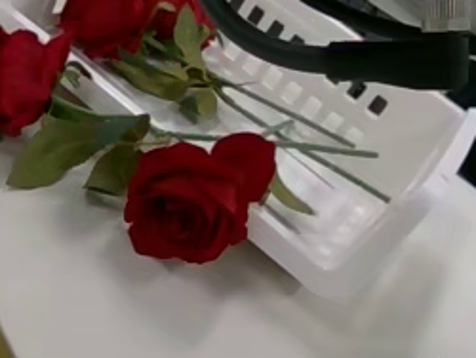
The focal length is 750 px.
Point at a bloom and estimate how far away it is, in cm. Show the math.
Pixel: (178, 200)
Endpoints: (128, 198), (263, 198)
Apparent size = 263 - 128 = 135 px
Real size ≈ 9.1 cm
Depth = focal length * real size / apparent size = 750 * 9.1 / 135 = 50.6 cm
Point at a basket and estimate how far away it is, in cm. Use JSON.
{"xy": [324, 259], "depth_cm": 50.6}
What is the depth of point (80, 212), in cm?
49.2
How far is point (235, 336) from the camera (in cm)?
46.7
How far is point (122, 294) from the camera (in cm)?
44.9
